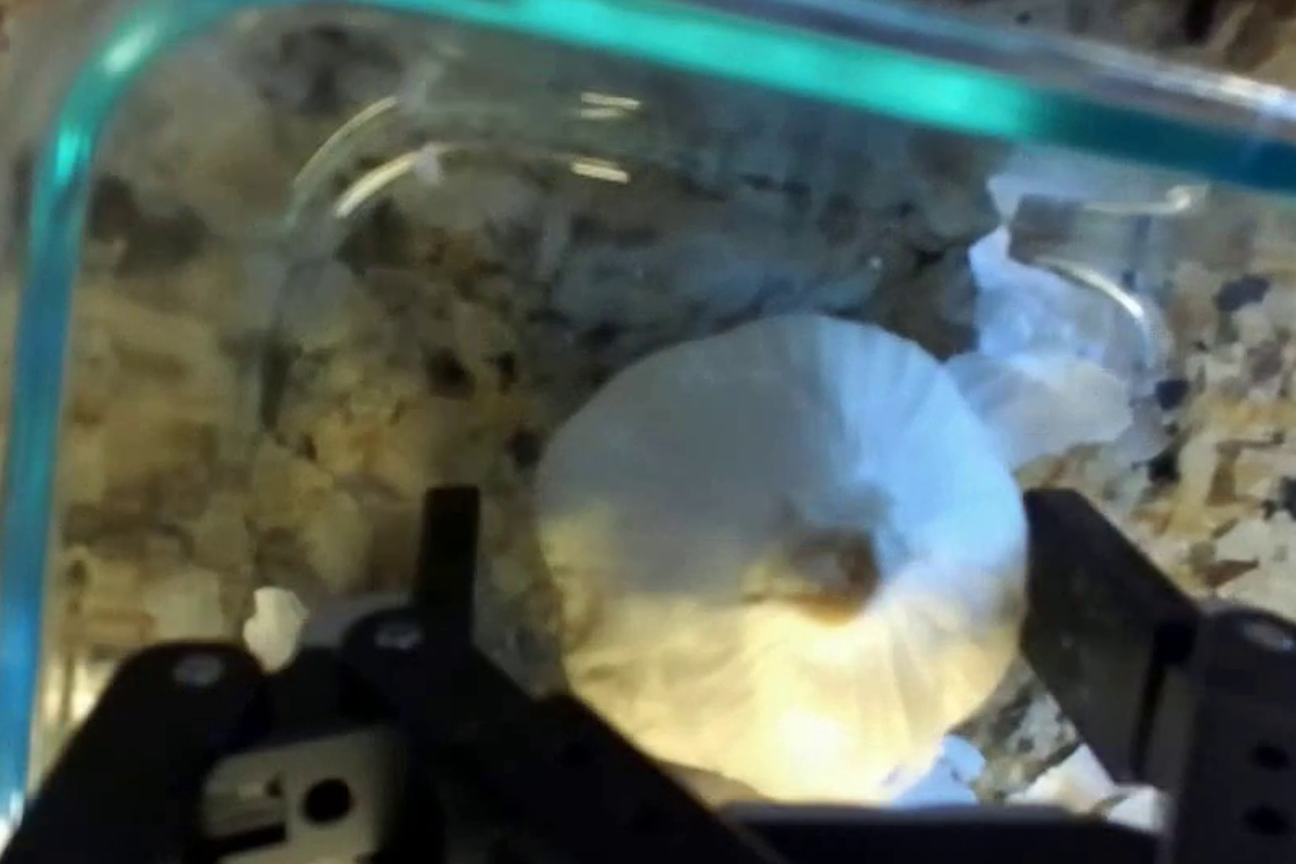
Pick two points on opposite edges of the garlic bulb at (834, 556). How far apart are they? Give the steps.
Real span ≈ 5.8 cm
Edges: (565, 615), (1024, 516)
Span in pixels = √((1024 − 565)² + (615 − 516)²) = 470 px
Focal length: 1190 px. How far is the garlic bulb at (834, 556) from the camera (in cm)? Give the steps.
Depth = focal length × real span ÷ span in pixels = 1190 × 5.8 ÷ 470 = 14.7 cm
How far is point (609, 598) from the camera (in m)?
0.146
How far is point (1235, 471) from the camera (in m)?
0.178
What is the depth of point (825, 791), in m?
0.147
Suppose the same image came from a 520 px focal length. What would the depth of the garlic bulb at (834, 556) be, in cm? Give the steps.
Depth = focal length × real span ÷ span in pixels = 520 × 5.8 ÷ 470 = 6.4 cm
